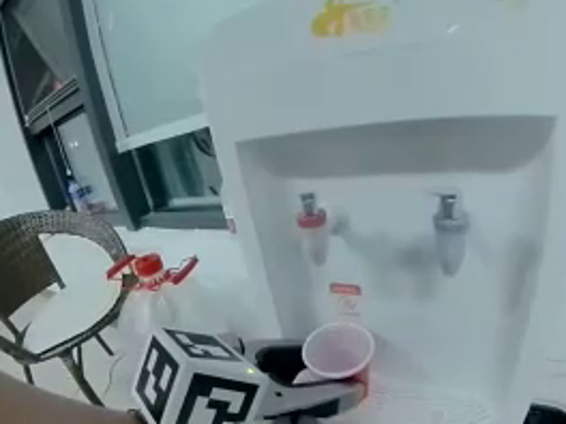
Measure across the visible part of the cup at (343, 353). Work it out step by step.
Real size ≈ 7.2 cm
Endpoints: (304, 350), (372, 356)
Size in the image = √((372 − 304)² + (356 − 350)²) = 68 px
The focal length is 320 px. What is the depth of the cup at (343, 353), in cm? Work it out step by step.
Distance from the camera = focal length × real size / size in the image = 320 × 7.2 / 68 = 33.9 cm
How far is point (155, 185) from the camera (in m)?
1.454
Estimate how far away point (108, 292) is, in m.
0.851
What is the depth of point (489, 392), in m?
0.303
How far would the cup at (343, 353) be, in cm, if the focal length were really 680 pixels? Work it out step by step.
Distance from the camera = focal length × real size / size in the image = 680 × 7.2 / 68 = 72.0 cm
